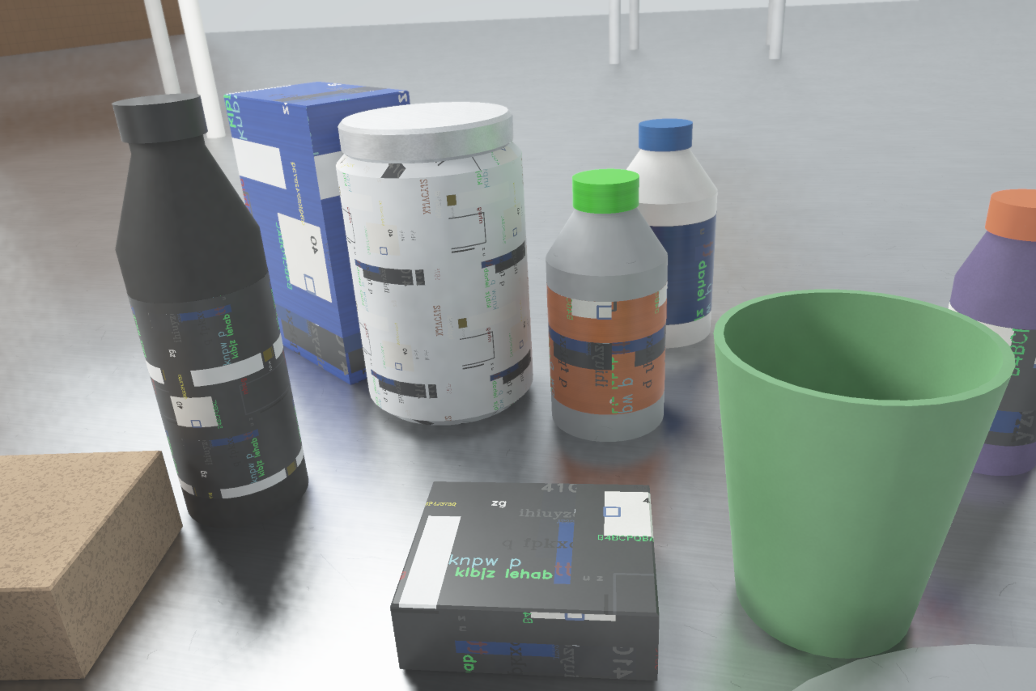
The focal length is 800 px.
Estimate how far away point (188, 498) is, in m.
0.339
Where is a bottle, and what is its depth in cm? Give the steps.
Position in the image: (205, 319)
Edge pixels: (149, 96), (263, 520)
Size in the image = √((263 − 149)² + (520 − 96)²) = 439 px
Real size ≈ 17.4 cm
Distance = focal length × real size / size in the image = 800 × 17.4 / 439 = 31.7 cm
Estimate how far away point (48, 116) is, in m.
1.617
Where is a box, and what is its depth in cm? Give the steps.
Position in the image: (531, 582)
Edge pixels: (399, 577), (656, 582)
Size in the image = √((656 − 399)² + (582 − 577)²) = 257 px
Real size ≈ 8.3 cm
Distance = focal length × real size / size in the image = 800 × 8.3 / 257 = 25.8 cm
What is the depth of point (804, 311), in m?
0.278
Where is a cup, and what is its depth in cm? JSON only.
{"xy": [845, 464], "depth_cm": 21.7}
